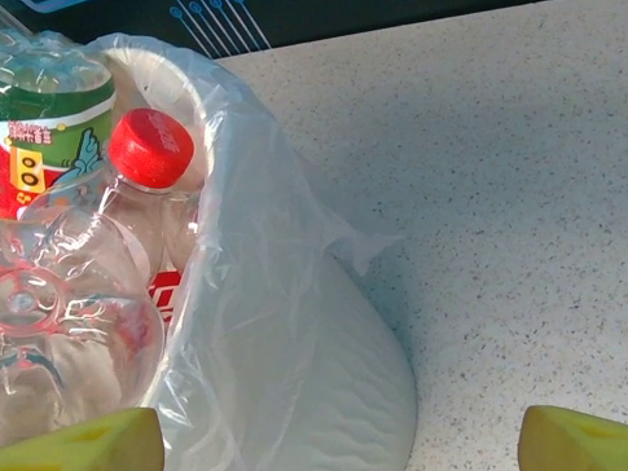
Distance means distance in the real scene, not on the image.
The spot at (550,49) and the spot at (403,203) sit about 22 centimetres from each other.
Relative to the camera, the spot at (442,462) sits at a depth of 38 centimetres.
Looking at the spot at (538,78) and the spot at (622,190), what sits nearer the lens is the spot at (622,190).
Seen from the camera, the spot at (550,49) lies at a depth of 50 centimetres.
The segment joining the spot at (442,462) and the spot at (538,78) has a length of 37 centimetres.
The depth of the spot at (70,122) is 24 centimetres.
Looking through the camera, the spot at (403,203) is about 50 centimetres away.
